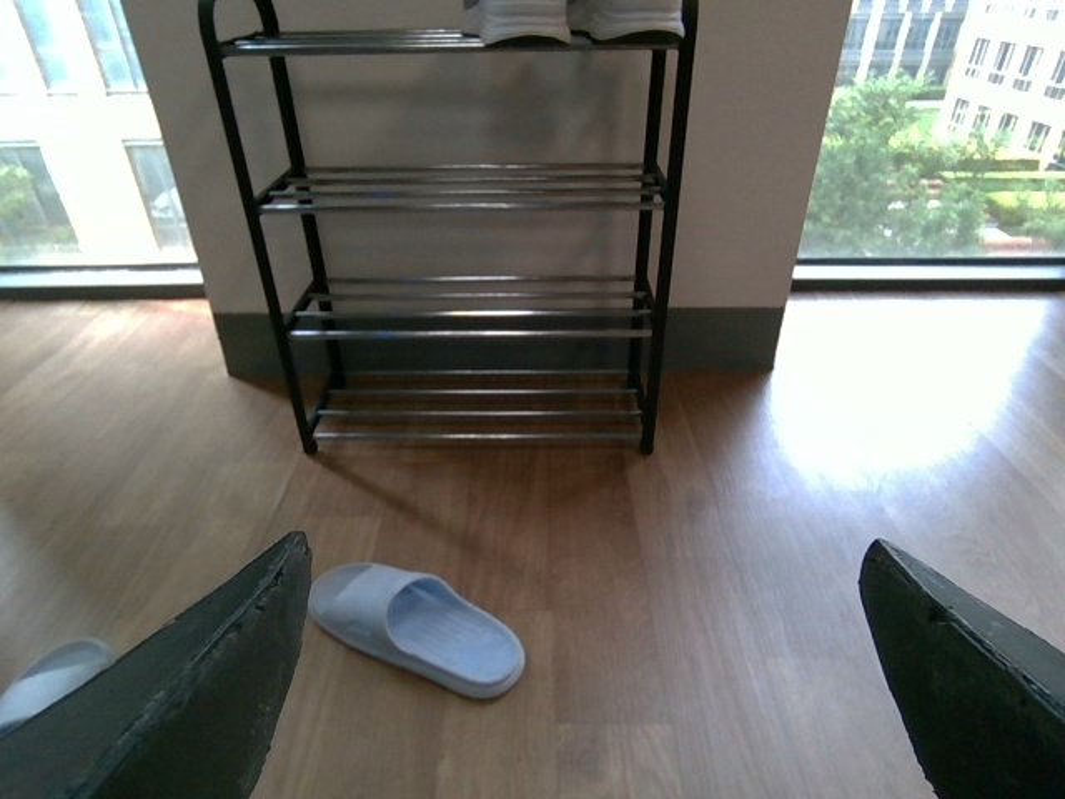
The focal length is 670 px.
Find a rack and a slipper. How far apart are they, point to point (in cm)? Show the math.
Rack: at (341, 308), depth ~ 109.4 cm
Slipper: at (401, 616), depth ~ 68.8 cm
Gap across the image ~ 42.1 cm
Depth gap = 109.4 - 68.8 = 40.6 cm
Total distance = sqrt(gap across the image**2 + depth gap**2) = sqrt(42.1**2 + 40.6**2) = 58.5 cm
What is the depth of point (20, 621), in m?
0.709
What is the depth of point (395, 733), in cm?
61.5
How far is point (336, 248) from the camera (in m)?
1.054
